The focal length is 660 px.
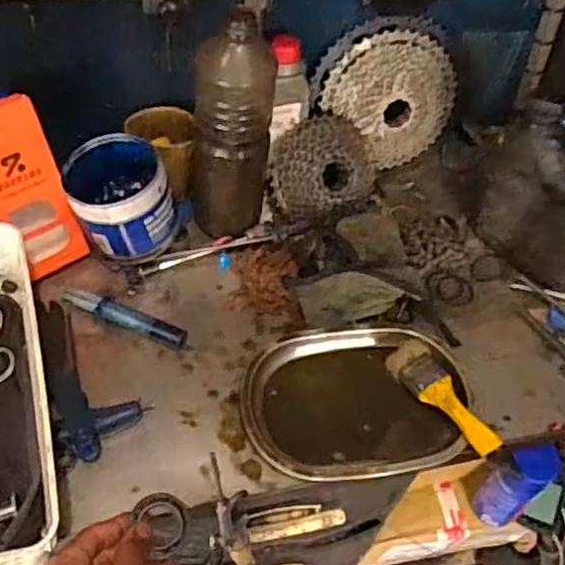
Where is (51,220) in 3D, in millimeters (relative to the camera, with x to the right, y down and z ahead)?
(-236, -63, 670)

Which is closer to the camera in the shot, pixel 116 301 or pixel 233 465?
pixel 233 465

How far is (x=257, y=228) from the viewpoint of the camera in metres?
0.729

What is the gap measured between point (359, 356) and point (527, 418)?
0.577 ft

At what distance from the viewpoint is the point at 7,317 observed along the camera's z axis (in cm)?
64.7

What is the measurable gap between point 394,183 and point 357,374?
0.285 metres

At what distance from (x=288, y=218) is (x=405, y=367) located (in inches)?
8.48

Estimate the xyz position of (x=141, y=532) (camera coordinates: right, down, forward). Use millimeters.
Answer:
(-109, 194, 507)

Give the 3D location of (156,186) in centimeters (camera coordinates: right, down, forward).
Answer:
(-12.5, -9.5, 64.9)

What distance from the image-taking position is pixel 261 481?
59.2cm

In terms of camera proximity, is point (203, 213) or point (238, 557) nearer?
point (238, 557)

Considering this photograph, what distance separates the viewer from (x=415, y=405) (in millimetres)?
634

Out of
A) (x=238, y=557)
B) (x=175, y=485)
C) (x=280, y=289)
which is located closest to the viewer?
(x=175, y=485)

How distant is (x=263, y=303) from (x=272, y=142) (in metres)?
0.180

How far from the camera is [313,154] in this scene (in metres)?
0.725

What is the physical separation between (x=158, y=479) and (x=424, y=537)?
0.591 meters

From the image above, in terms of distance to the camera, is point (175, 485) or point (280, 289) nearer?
point (175, 485)

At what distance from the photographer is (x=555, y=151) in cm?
64.3

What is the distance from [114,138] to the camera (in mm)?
682

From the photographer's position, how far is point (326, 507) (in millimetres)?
703

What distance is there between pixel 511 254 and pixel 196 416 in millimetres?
382

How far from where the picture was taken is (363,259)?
0.679 m

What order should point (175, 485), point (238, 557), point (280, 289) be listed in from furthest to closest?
1. point (280, 289)
2. point (238, 557)
3. point (175, 485)
